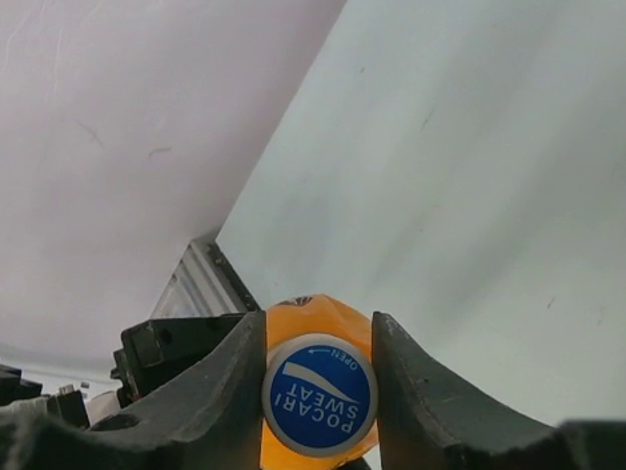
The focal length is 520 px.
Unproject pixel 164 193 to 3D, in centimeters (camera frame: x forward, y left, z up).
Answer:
(80.0, 22.5, 6.2)

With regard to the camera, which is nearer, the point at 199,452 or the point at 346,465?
the point at 199,452

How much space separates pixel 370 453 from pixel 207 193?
19.20 inches

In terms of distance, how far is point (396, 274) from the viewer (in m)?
0.540

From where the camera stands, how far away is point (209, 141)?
31.15 inches

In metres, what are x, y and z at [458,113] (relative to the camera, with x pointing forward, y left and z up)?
(0.534, -0.149, 0.123)

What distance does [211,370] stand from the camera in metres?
0.098

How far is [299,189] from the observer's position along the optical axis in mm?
694

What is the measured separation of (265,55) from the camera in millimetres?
763

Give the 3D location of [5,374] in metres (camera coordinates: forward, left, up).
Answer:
(0.319, 0.190, -0.086)

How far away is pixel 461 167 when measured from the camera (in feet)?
1.688

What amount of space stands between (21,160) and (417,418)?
2.382ft

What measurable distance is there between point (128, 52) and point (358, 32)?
11.58 inches

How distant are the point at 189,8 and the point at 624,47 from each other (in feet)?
1.653

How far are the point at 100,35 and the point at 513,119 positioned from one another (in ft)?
1.616

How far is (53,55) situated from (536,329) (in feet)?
2.006

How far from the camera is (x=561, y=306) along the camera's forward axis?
1.348 ft

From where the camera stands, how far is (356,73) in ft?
2.186

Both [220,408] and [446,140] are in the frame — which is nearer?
[220,408]

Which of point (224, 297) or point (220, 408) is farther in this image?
point (224, 297)

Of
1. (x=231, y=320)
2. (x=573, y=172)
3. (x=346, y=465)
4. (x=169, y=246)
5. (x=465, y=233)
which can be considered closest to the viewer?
(x=231, y=320)

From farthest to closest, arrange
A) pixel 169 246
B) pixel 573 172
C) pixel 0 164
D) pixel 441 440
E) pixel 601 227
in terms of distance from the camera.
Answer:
pixel 169 246
pixel 0 164
pixel 573 172
pixel 601 227
pixel 441 440

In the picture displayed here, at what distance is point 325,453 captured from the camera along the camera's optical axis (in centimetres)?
11.8
